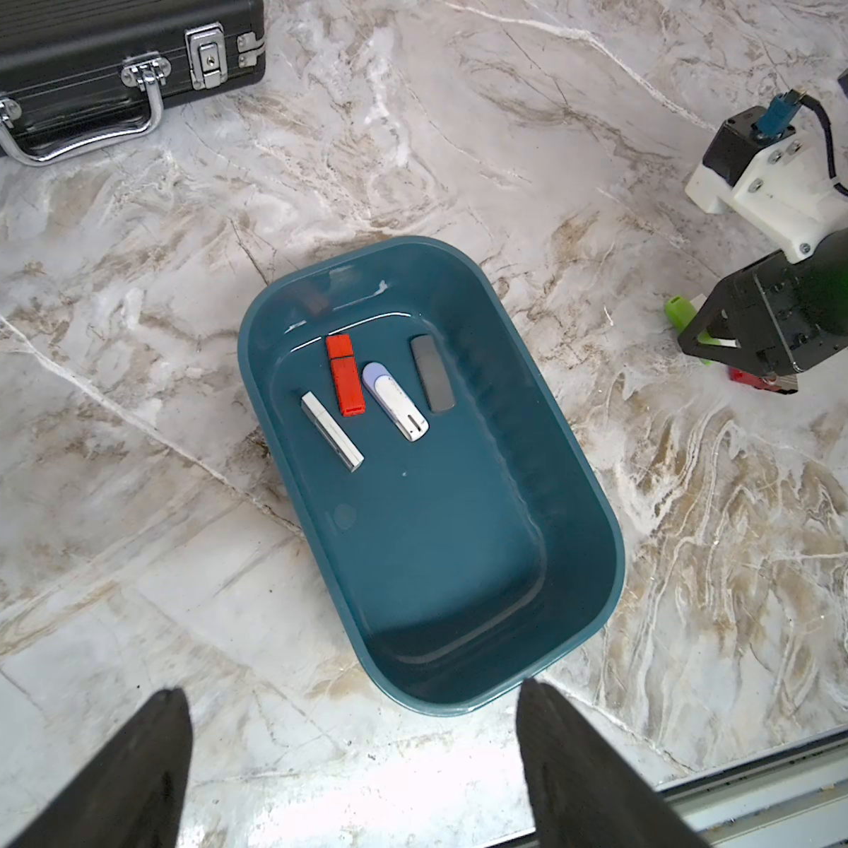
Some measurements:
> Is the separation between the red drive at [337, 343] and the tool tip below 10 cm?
no
